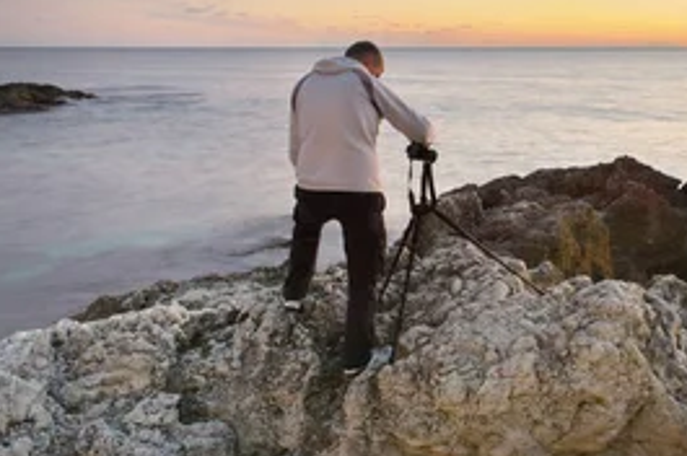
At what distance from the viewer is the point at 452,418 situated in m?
3.91

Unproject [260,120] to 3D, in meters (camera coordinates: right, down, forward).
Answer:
(-3.88, -5.35, 40.90)

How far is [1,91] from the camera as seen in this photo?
4480 centimetres

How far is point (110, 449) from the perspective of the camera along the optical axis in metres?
4.02

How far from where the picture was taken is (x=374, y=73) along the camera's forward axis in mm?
4568

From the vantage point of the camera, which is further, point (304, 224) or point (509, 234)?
point (509, 234)

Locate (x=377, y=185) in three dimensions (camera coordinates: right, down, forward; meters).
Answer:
(0.21, -0.25, 4.60)

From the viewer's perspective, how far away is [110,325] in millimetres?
4774

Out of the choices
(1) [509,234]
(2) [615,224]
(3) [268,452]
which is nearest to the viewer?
(3) [268,452]

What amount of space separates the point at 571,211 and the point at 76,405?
548cm

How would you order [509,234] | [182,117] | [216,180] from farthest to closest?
1. [182,117]
2. [216,180]
3. [509,234]

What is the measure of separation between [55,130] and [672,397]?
35784 millimetres

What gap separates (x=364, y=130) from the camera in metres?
4.46

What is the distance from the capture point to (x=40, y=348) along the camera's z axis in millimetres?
4581

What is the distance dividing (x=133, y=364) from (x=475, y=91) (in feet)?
206

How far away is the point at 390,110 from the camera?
176 inches

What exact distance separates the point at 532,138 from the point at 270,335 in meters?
30.3

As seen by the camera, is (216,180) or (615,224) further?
(216,180)

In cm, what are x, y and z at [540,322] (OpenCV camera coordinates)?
(105, 50, 411)

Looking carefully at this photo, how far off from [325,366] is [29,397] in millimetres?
1453

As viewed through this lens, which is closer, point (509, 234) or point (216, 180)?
point (509, 234)

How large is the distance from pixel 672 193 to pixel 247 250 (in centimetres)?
822

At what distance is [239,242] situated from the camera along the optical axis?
16691 millimetres
